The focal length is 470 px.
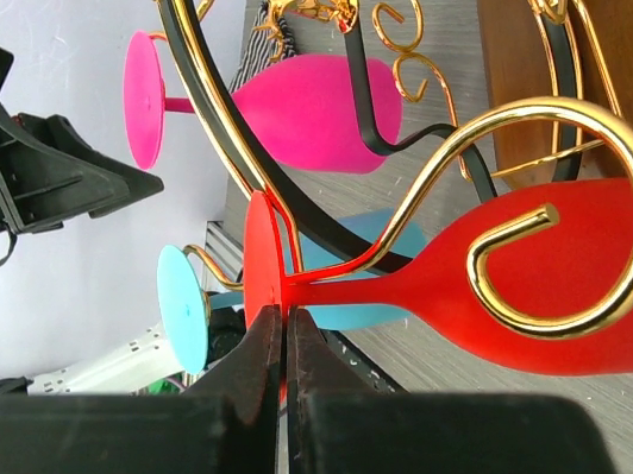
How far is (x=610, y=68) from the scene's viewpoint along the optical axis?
0.305 metres

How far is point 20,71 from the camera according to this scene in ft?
2.142

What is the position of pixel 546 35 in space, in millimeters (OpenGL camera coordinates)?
(156, 137, -329)

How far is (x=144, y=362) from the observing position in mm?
542

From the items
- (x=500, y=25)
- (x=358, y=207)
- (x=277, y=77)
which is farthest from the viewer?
(x=358, y=207)

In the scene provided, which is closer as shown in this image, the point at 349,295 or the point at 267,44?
the point at 349,295

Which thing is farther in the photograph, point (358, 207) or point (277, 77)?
point (358, 207)

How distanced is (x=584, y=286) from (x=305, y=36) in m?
0.537

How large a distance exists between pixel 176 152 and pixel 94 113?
0.485ft

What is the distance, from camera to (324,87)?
1.023ft

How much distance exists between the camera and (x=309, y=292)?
144 mm

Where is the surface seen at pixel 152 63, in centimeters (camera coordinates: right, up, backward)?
(-8.8, 9.3, -25.0)

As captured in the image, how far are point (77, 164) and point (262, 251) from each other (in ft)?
0.785

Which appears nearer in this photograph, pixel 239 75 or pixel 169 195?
pixel 239 75

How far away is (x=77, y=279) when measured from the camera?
80.7cm

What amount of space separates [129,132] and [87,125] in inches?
20.23

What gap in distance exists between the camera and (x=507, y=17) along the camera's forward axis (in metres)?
0.365

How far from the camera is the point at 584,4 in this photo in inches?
12.27

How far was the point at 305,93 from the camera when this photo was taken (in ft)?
1.016

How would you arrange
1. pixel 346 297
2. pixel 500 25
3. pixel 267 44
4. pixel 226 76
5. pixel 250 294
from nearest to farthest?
1. pixel 346 297
2. pixel 250 294
3. pixel 500 25
4. pixel 267 44
5. pixel 226 76

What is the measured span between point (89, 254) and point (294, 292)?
76.9 cm

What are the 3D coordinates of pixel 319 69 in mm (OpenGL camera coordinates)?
(2, 111, -316)

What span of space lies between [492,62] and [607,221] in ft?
0.873
